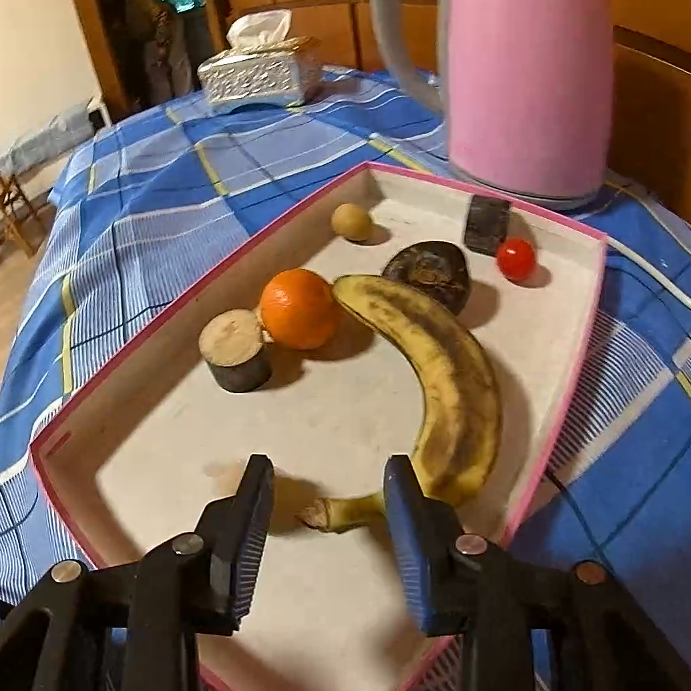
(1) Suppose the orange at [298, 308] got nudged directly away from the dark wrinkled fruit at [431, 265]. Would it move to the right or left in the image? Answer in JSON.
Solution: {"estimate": "left"}
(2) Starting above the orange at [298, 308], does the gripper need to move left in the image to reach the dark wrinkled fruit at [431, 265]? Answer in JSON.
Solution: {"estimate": "no"}
